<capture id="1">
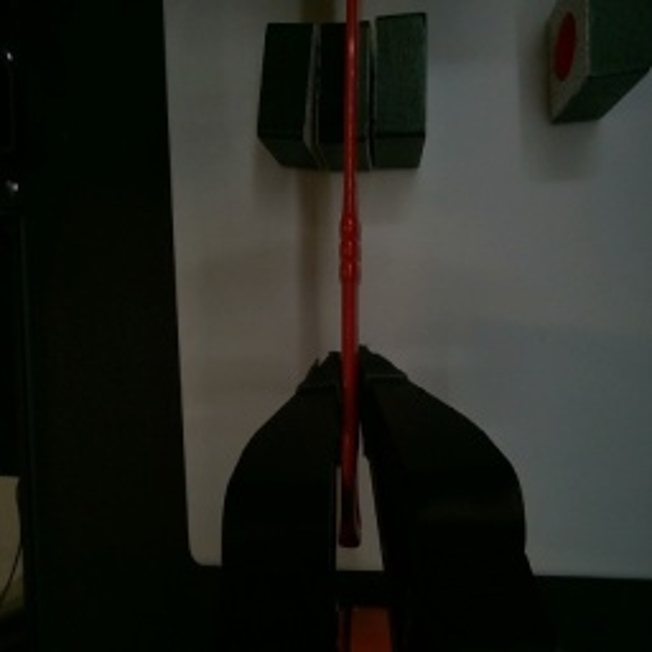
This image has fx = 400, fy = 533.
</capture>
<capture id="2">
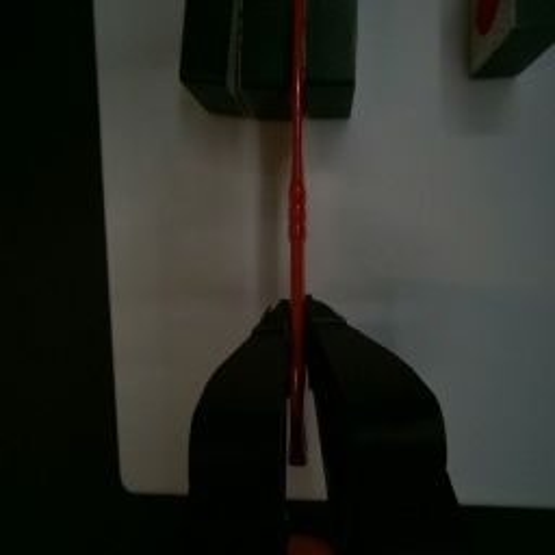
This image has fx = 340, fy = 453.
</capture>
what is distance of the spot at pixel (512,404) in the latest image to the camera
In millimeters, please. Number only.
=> 155
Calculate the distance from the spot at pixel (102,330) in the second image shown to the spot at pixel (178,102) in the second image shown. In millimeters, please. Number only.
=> 95
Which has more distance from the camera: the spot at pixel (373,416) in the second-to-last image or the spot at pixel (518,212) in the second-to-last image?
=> spot at pixel (518,212) in the second-to-last image
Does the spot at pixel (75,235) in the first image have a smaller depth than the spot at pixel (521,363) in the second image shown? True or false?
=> false
